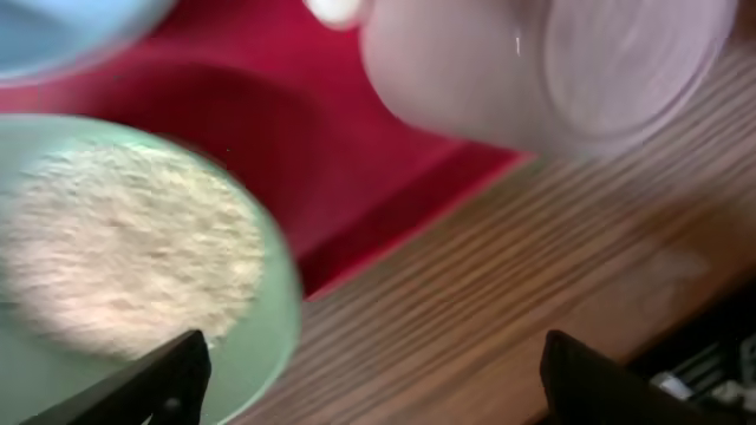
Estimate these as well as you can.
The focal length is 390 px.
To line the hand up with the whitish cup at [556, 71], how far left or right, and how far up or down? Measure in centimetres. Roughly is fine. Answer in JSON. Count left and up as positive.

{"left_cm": -4, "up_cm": 6}

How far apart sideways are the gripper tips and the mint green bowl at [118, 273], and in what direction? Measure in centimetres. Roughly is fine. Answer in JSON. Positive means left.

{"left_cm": 10}

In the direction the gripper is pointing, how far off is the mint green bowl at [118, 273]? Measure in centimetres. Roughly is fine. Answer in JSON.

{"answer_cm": 5}

